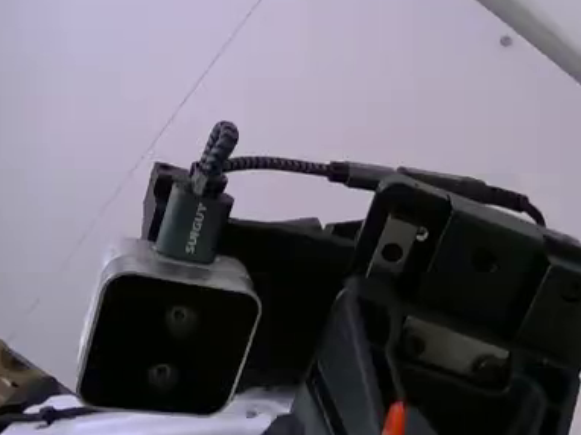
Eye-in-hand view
If I'm looking through this camera, how far away is point (554, 125)?
(1) 81 cm
(2) 123 cm
Answer: (1) 81 cm
How far does point (256, 26) sit from point (244, 368)?
(1) 47 cm
(2) 104 cm
(3) 155 cm
(4) 70 cm
Answer: (4) 70 cm
Estimate the camera's range to point (336, 428).
(1) 81 cm
(2) 25 cm
(3) 14 cm
(4) 45 cm
Answer: (3) 14 cm
need distance point (554, 125) to point (533, 193)
(1) 10 cm
(2) 23 cm
(3) 15 cm
(4) 7 cm
Answer: (1) 10 cm
What's the distance to point (533, 193) from the camera position?
(1) 82 cm
(2) 145 cm
Answer: (1) 82 cm
Kindly provide the distance between point (537, 140) and point (336, 428).
(1) 350 cm
(2) 746 cm
(3) 77 cm
(4) 164 cm
Answer: (3) 77 cm
Given point (537, 140) and point (137, 253), return the one farther from the camera.
(1) point (137, 253)
(2) point (537, 140)
Answer: (2) point (537, 140)
How far does point (244, 368) lie from the point of view of this shot?
(1) 19 cm
(2) 10 cm
(3) 6 cm
Answer: (1) 19 cm
